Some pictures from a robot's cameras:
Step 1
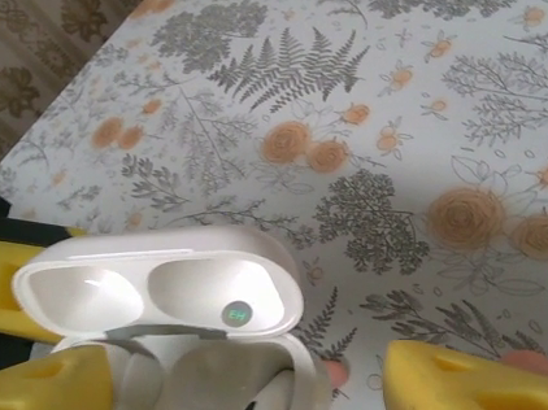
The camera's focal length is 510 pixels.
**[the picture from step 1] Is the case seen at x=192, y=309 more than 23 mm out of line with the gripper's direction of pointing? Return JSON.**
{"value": false}

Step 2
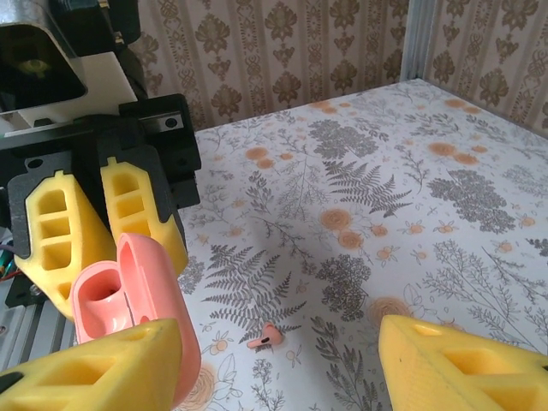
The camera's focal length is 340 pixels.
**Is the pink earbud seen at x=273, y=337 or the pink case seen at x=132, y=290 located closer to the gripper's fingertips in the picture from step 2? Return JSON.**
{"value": "pink case"}

